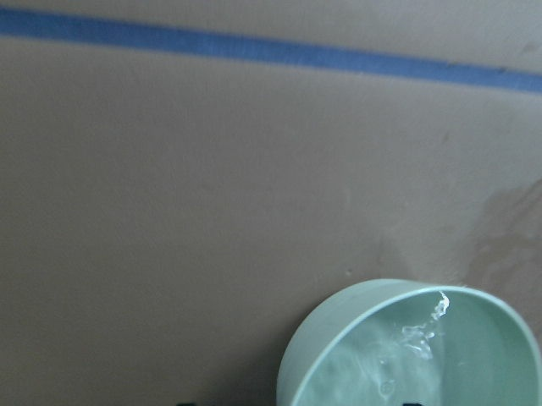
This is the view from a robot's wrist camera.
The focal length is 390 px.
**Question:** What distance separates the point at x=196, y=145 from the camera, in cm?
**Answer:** approx. 15.9 cm

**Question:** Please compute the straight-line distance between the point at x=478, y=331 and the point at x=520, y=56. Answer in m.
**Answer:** approx. 0.135 m

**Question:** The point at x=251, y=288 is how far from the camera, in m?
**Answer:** approx. 0.173 m

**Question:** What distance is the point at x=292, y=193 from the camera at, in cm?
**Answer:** approx. 17.2 cm

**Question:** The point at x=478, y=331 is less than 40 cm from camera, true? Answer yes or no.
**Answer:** yes

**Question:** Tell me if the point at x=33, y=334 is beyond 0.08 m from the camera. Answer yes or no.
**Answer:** yes

